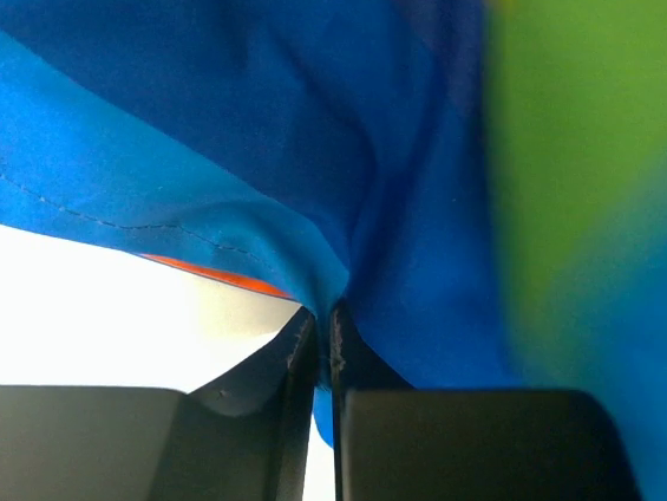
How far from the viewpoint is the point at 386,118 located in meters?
0.131

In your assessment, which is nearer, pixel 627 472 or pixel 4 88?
pixel 627 472

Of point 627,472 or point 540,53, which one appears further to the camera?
point 540,53

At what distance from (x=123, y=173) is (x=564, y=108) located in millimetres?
118

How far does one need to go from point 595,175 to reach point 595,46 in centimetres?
3.4

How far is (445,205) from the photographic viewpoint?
0.457 feet

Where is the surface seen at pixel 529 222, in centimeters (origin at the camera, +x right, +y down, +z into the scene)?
(6.1, -0.9, 14.1)

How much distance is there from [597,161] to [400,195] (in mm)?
56

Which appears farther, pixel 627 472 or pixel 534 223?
pixel 534 223

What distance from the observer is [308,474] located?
0.584ft

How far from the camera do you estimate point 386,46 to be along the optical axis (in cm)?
12.5

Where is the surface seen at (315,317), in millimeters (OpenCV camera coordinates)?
(-5, 19, 128)

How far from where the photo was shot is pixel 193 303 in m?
0.139

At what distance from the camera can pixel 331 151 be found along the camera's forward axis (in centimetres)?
12.7

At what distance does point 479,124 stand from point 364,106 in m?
0.037

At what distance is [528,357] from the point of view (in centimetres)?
15.5

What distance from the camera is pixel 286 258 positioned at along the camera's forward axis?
125 millimetres
